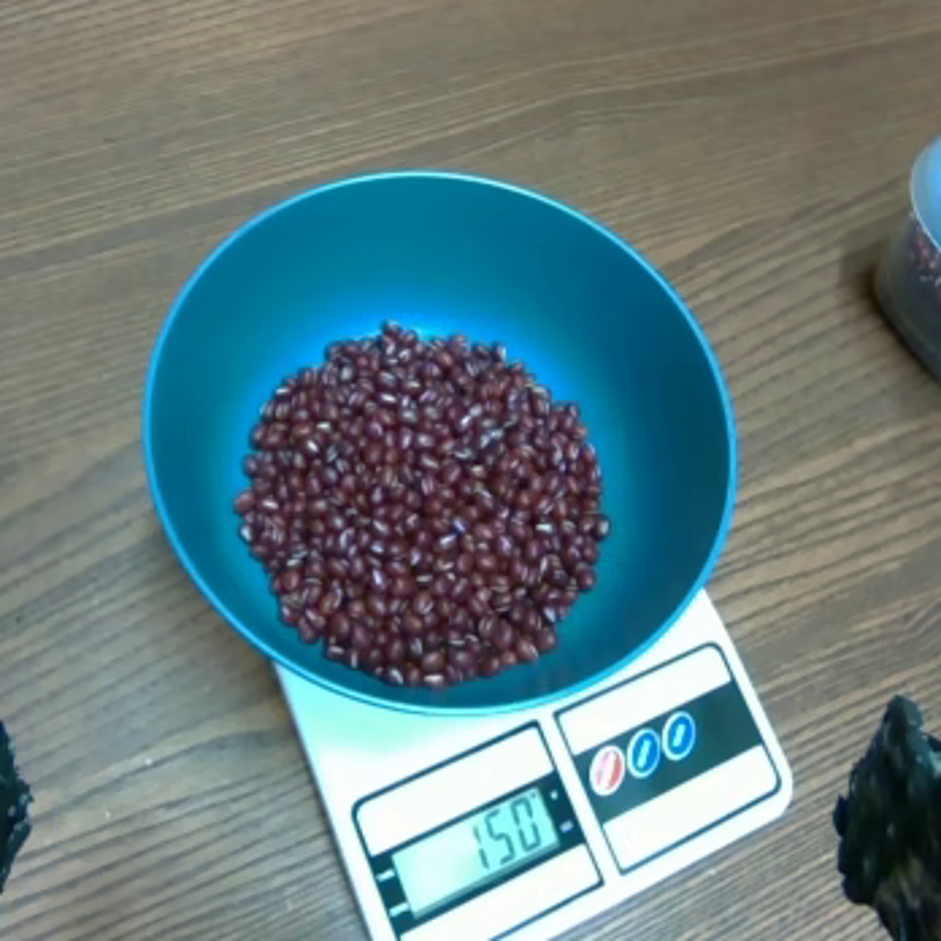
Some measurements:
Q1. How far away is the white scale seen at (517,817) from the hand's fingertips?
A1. 20.6 centimeters.

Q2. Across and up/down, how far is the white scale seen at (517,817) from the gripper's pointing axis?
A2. Right by 2.2 centimeters; down by 15.7 centimeters.

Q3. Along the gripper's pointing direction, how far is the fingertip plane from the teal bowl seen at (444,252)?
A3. 23.0 centimeters.

